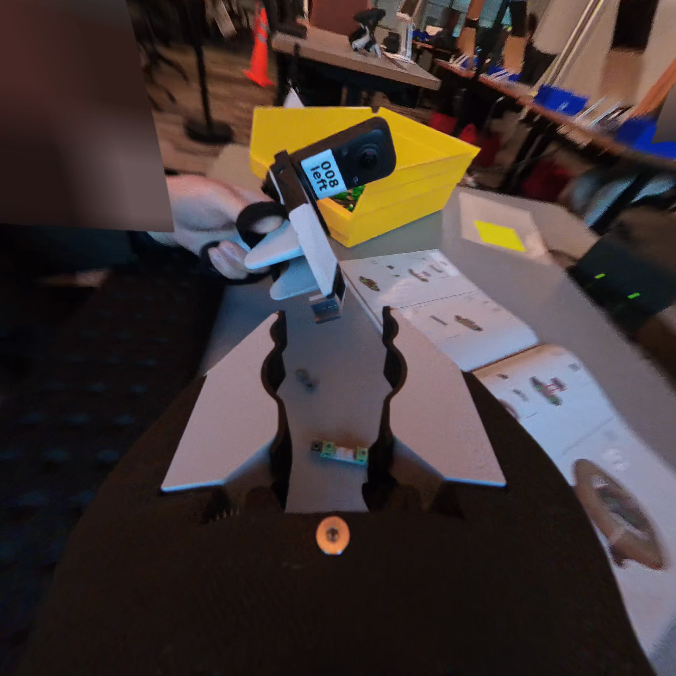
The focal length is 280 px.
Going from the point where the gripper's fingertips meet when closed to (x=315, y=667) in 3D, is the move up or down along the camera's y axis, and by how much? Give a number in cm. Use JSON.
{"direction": "down", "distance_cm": 5.7}

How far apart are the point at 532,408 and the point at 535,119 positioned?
3.041 metres

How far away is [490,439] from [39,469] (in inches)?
8.47

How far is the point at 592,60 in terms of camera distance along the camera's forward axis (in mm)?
4501

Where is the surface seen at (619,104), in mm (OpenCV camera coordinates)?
(1688, -1403, 1701)

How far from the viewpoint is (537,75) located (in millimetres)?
3346

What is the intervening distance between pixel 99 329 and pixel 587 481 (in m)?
0.397

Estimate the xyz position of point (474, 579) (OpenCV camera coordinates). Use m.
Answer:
(0.022, 0.038, 0.045)

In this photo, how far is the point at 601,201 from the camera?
1918 mm

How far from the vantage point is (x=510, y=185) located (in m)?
2.818

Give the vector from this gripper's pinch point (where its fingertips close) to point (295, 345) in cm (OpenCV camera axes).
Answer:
(-3.7, 2.0, 10.9)

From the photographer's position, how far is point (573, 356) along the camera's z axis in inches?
11.68

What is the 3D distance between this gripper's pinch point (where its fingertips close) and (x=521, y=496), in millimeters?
112

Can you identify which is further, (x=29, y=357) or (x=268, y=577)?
(x=29, y=357)

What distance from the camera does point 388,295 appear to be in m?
0.336

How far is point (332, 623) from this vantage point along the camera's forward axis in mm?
41

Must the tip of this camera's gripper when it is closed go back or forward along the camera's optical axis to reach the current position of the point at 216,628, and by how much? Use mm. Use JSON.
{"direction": "back", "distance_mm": 113}

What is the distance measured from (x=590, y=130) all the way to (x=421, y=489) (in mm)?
2527

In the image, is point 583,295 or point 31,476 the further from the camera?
point 583,295

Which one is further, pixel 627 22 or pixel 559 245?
pixel 627 22

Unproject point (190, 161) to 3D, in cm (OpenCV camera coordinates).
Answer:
(-107.5, -128.6, 207.0)

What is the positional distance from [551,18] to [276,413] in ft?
26.623

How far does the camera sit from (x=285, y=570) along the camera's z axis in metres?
0.046

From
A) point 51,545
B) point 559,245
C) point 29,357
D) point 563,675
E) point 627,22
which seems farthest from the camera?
point 627,22

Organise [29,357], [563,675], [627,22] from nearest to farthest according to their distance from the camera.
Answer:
[563,675], [29,357], [627,22]

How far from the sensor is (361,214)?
34.3 centimetres

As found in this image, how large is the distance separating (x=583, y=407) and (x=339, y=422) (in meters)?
0.234
